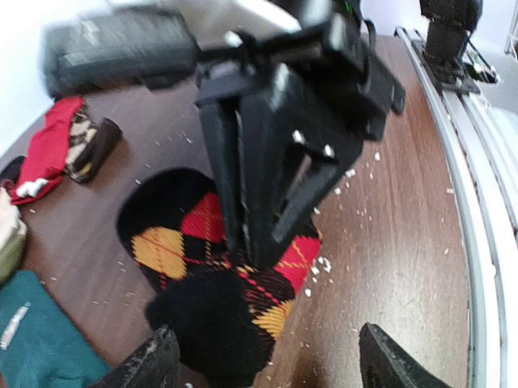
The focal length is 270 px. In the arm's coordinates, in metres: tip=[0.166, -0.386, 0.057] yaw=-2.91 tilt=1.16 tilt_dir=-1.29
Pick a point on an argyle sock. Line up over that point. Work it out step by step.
Argyle sock: pixel (225, 307)
Where the gripper would land: (273, 348)
Offset right in the picture: about -0.019 m
Offset up in the picture: about 0.015 m
Picture right, in the arm's axes = (cos(yaw), sin(yaw)) = (cos(-2.91), sin(-2.91)) = (-0.973, -0.230)
Picture up, in the arm's axes = (-sin(yaw), cos(yaw)) = (0.230, -0.973)
Move = offset right * picture right + offset up * picture up = -0.019 * (-0.973, -0.230) + 0.015 * (0.230, -0.973) = (0.022, -0.010) m
Goal = tip + move = (0.166, -0.386) + (0.022, -0.010) = (0.188, -0.396) m
Length of the move = sqrt(0.022^2 + (-0.010)^2) = 0.024 m
Lined up before the move (within 0.02 m)? 0.024 >= 0.02, so no
